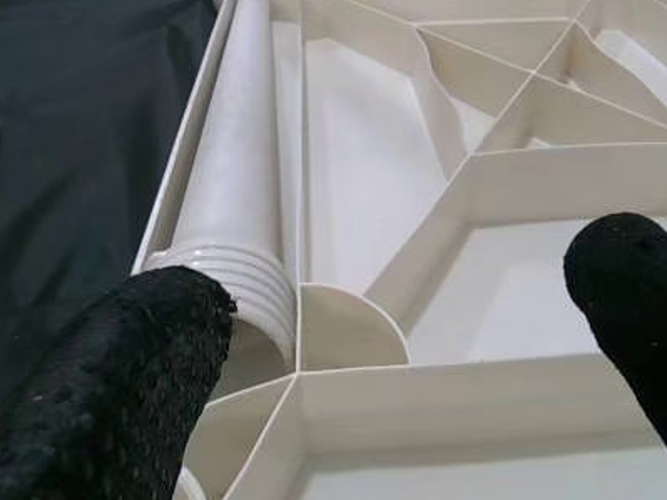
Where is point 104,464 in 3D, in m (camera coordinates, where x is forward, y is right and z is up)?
(0.067, -0.021, -0.020)

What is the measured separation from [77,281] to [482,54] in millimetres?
235

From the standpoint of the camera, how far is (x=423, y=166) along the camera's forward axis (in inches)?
12.39

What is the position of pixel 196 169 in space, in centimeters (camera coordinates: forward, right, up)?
(25.7, -5.0, 3.0)

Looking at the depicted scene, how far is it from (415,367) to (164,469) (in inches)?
3.99

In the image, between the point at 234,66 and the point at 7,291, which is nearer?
the point at 7,291

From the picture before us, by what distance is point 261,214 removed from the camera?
0.720ft

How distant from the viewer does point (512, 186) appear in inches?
10.86

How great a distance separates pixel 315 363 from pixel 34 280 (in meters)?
0.138

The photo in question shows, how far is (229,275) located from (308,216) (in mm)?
99

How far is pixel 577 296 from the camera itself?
0.102m

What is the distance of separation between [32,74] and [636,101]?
14.53 inches

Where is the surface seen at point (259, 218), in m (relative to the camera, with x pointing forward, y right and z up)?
(0.218, -0.023, 0.010)

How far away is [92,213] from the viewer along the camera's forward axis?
1.020 ft

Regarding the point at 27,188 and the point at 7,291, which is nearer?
the point at 7,291

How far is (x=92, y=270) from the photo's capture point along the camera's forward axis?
0.277 m

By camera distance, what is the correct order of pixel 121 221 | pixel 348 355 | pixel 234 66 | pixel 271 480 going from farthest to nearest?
pixel 234 66 → pixel 121 221 → pixel 348 355 → pixel 271 480

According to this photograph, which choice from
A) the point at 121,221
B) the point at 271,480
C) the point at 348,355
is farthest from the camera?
the point at 121,221

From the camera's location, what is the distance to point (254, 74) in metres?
0.344

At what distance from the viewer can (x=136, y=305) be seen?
8.4cm

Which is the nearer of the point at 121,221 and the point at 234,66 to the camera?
the point at 121,221

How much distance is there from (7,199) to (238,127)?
0.408ft

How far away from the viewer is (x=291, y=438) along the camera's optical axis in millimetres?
170
